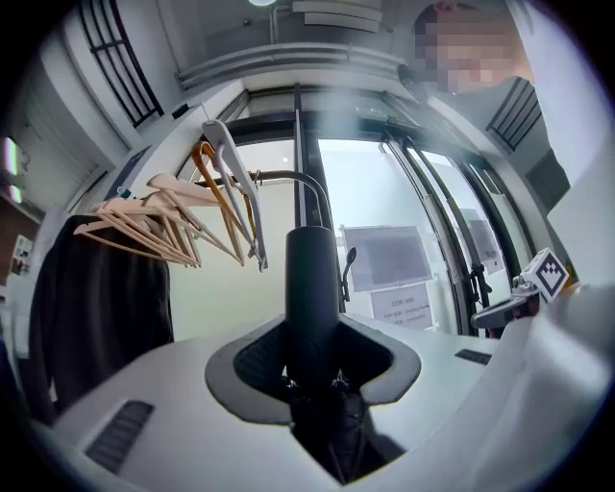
Operator: Is it point (391, 225) or the handle located at (312, 279) that's closer to the camera?
(1) the handle located at (312, 279)
(2) point (391, 225)
Robot: 1
Operator: Out of point (295, 173) and point (344, 219), which one is the farther away?
(1) point (295, 173)
(2) point (344, 219)
Robot: 2
Operator: What's the depth to point (408, 284)?
(1) 119 cm
(2) 27 cm
(3) 57 cm
(4) 13 cm
Robot: 3
